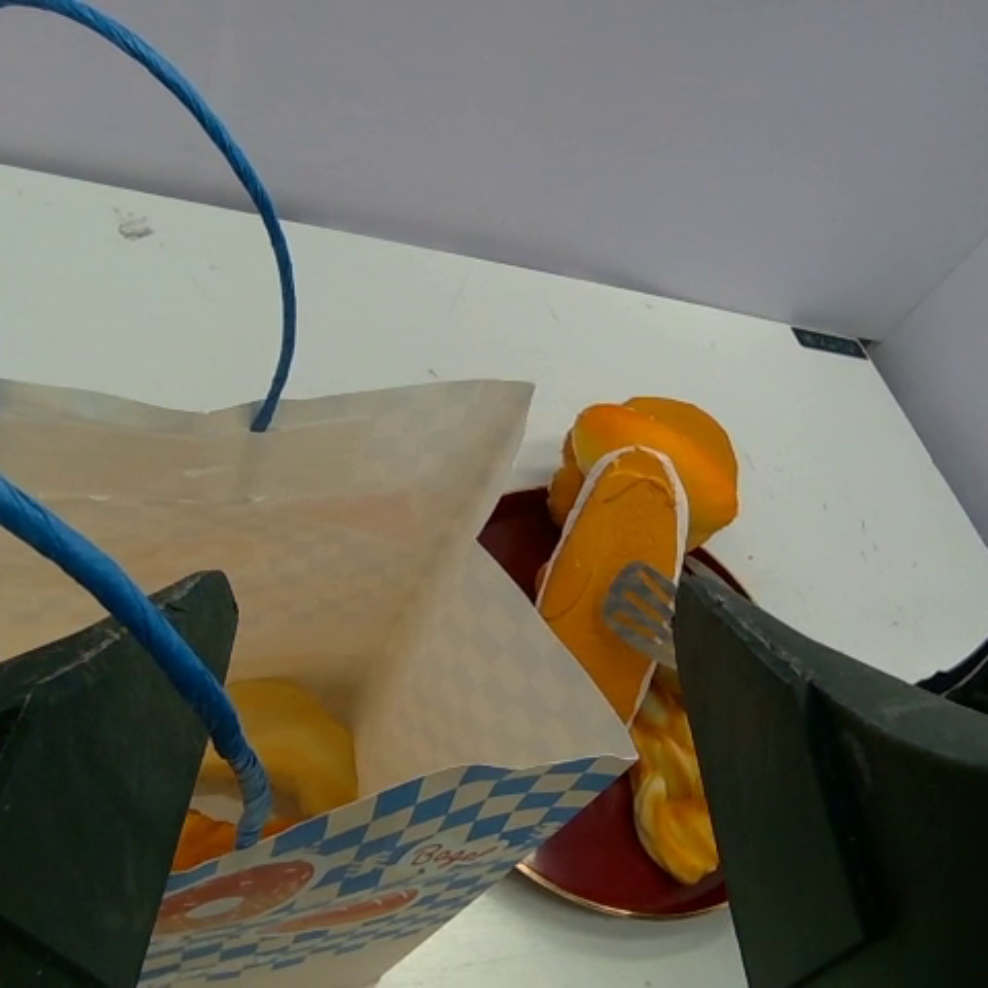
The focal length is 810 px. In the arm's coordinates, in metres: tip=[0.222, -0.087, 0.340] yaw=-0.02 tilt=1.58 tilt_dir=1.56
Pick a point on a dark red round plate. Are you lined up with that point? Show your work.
Dark red round plate: at (591, 863)
Where the gripper would land if lowered straight down: (211, 945)
Gap right in the picture ≈ 0.206 m
Gap up in the picture ≈ 0.059 m
Picture right, in the arm's axes = (cos(yaw), sin(yaw)) = (cos(-0.02), sin(-0.02)) = (1.000, -0.020)
Picture up, in the arm's axes = (-sin(yaw), cos(yaw)) = (0.020, 1.000)
Move = gap right * picture right + gap up * picture up = 0.206 * (1.000, -0.020) + 0.059 * (0.020, 1.000) = (0.207, 0.055) m
Goal = tip + move = (0.222, -0.087) + (0.207, 0.055) = (0.429, -0.032) m
Length of the move = sqrt(0.207^2 + 0.055^2) = 0.214 m
Lined up (within 0.02 m)? 0.214 >= 0.02, so no
